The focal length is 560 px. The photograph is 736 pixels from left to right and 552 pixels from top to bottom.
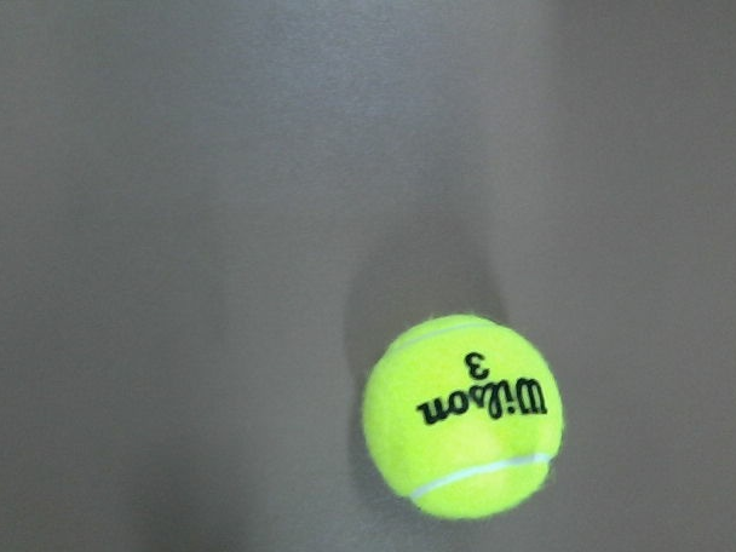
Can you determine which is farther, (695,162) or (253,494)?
(695,162)

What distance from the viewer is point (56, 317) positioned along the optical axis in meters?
0.219

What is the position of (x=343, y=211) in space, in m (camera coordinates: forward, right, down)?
(0.232, -0.010, -0.027)

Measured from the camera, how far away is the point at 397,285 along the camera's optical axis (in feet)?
0.772

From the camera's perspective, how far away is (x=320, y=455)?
0.762 feet

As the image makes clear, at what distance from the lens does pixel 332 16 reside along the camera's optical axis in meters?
0.230

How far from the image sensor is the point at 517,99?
0.241 m

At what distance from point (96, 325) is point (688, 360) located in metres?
0.254

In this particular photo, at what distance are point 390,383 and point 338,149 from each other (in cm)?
10.0

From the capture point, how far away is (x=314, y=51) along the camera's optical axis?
9.04 inches

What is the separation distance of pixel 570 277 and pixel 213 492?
0.175 metres

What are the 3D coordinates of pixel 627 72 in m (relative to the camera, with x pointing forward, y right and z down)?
(0.247, 0.115, -0.090)

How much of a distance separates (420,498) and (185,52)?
191mm

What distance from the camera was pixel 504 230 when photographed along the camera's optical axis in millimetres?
240

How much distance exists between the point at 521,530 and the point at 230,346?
0.485 feet

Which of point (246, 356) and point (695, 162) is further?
point (695, 162)

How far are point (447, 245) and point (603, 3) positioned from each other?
12.8cm

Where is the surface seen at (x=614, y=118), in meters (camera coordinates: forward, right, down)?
(0.246, 0.109, -0.070)

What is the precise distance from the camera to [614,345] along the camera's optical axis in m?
0.247

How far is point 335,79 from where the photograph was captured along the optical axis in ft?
0.758
